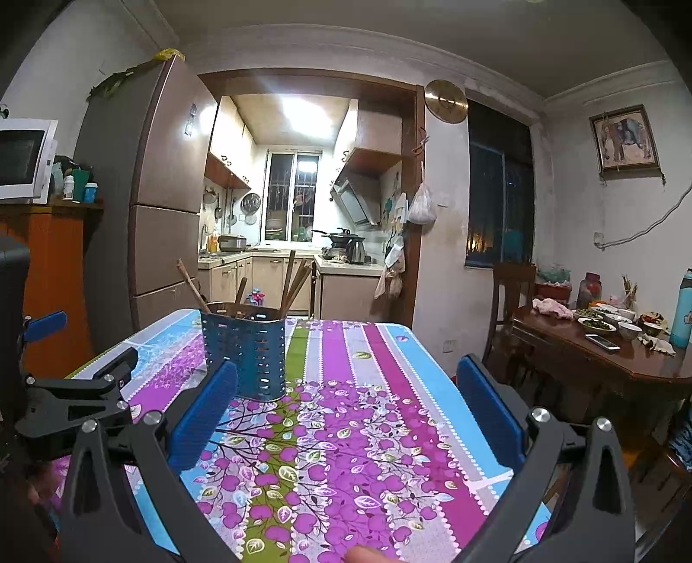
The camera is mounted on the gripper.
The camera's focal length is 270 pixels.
Prompt: From this vantage point, how far off is the surface at (481, 201)? Reply in plain English.
Response: Roughly 1.7 m from the viewpoint.

Prompt: Guess how far the surface at (415, 108) is from the lens. Reply in plain English.
Response: 1.5 m.

Prompt: Can you tell how far the surface at (344, 461) is from the camera? Reply in plain English.
Response: That's 0.3 m.

Prompt: Which is farther away in this picture, the surface at (171, 187) or the surface at (562, 298)? Reply in plain English.
Response: That's the surface at (562, 298).

Prompt: The surface at (344, 461) to the surface at (562, 298), how far? Reply in plain English.
Response: It's about 2.1 m.

Prompt: How far is the surface at (552, 221) to the surface at (282, 489)? Reply in plain English.
Response: Just about 2.6 m.

Prompt: How far back from the lens is the surface at (552, 221)? Reply in plain English.
Response: It's roughly 1.8 m from the lens.

